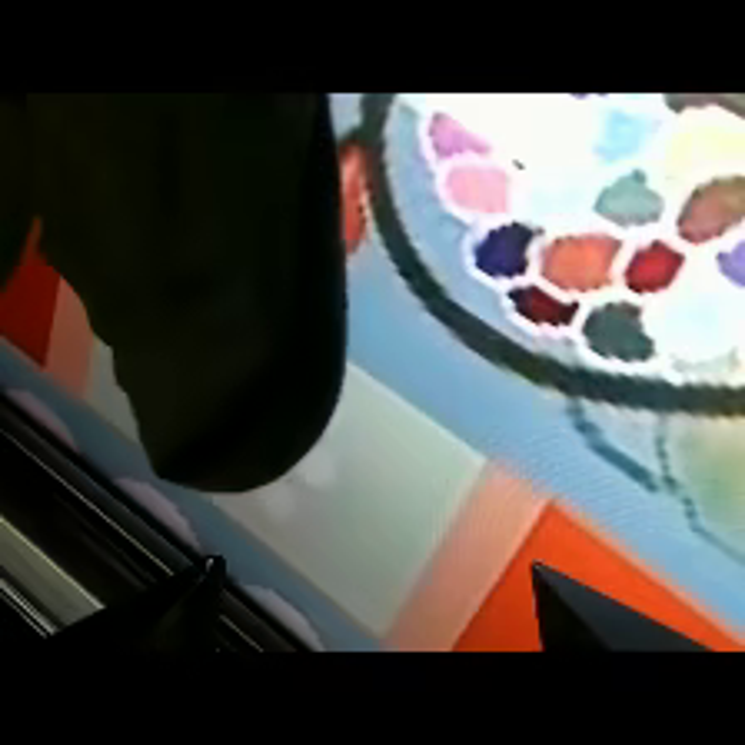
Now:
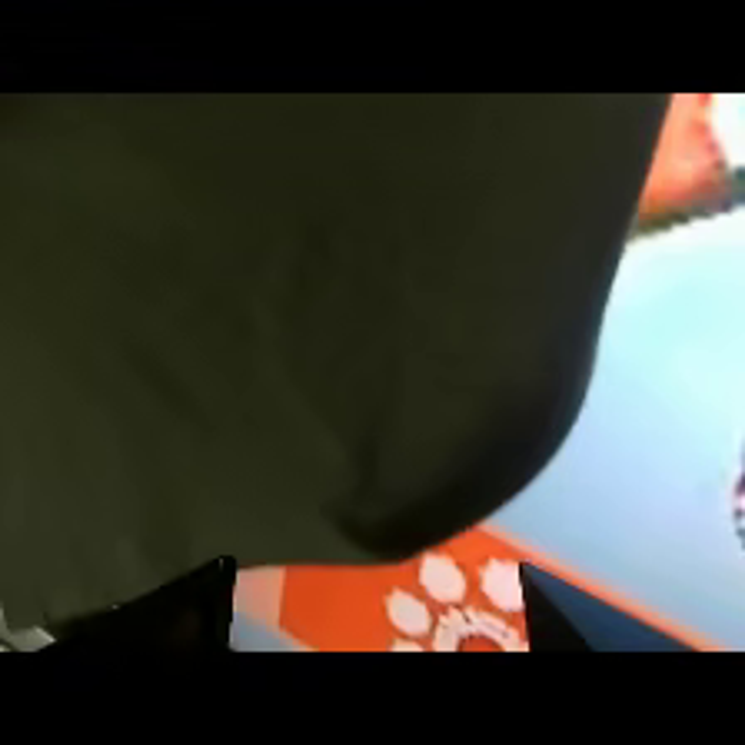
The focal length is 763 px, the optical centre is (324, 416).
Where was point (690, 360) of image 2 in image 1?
out of view
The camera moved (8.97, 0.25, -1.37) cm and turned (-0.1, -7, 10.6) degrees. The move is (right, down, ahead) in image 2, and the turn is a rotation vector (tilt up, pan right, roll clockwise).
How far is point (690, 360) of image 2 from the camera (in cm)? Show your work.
Same point in image 1: out of view, so can't triangulate
Depth ≈ 14.8 cm
